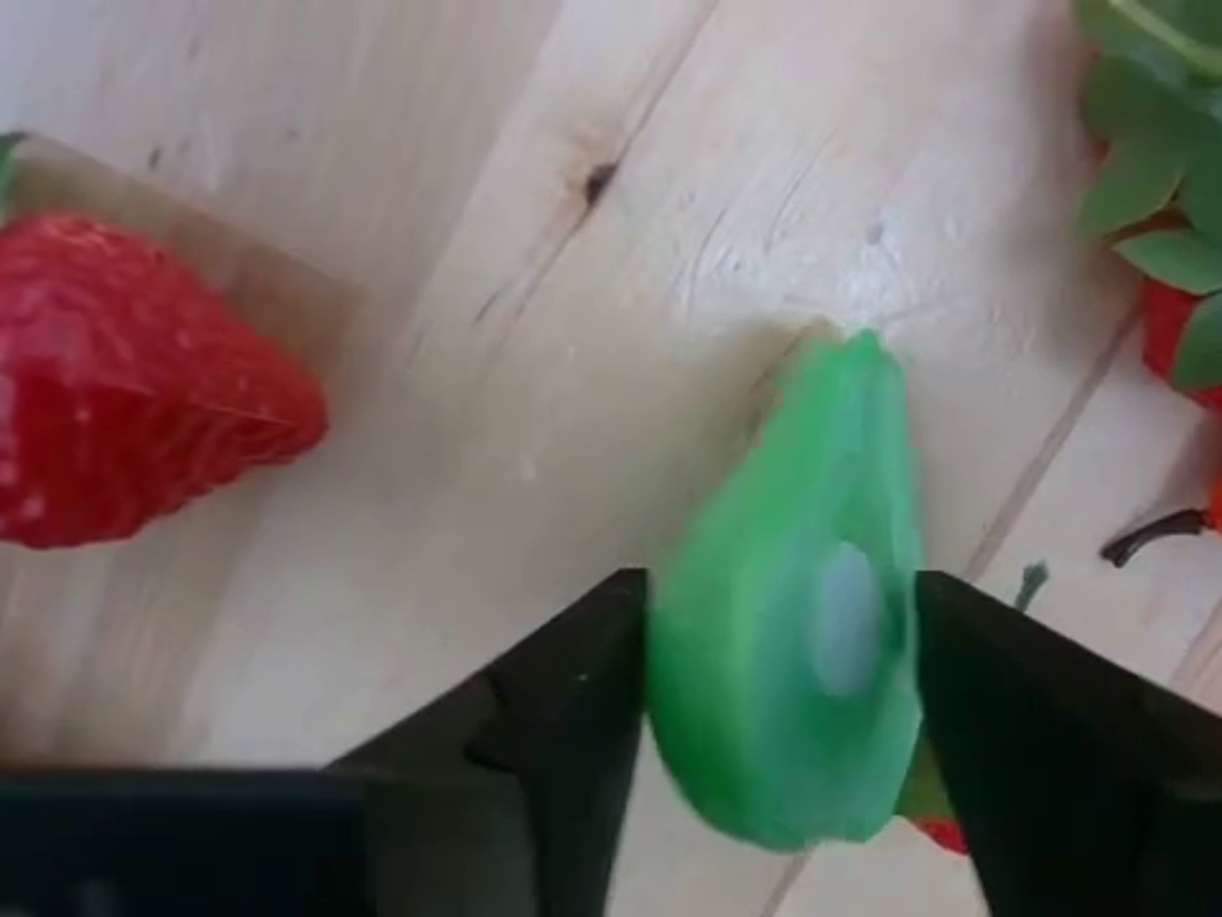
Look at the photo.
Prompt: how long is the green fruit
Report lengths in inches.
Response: About 2.3 in

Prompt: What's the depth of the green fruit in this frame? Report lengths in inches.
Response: About 3.5 in

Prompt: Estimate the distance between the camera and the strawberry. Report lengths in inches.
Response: About 2.8 in

